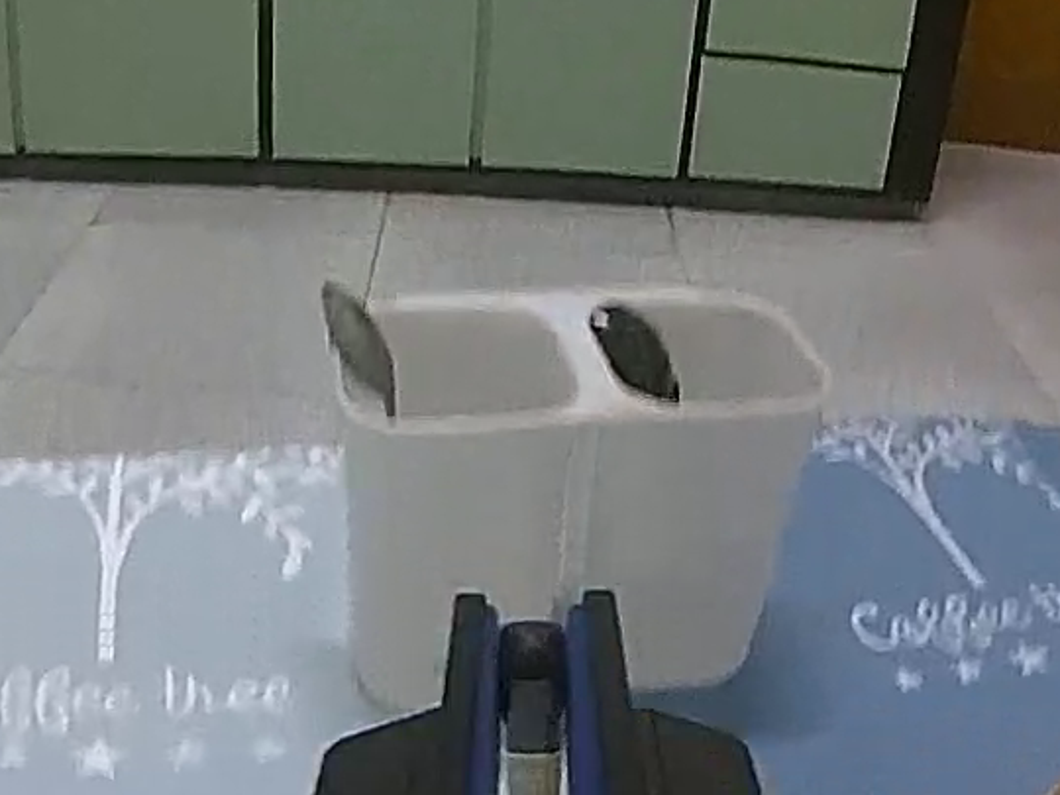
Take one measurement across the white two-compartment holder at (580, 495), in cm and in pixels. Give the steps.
Real size ≈ 14.1 cm
Opposite edges: (344, 497), (802, 467)
Size in pixels = √((802 − 344)² + (497 − 467)²) = 459 px
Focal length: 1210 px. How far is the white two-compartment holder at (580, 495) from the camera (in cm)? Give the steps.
Depth = focal length × real size / size in pixels = 1210 × 14.1 / 459 = 37.2 cm
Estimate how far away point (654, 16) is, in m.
1.980
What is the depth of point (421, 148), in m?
2.087
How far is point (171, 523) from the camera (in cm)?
46.8
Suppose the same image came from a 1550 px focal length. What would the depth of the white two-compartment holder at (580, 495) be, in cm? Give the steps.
Depth = focal length × real size / size in pixels = 1550 × 14.1 / 459 = 47.6 cm
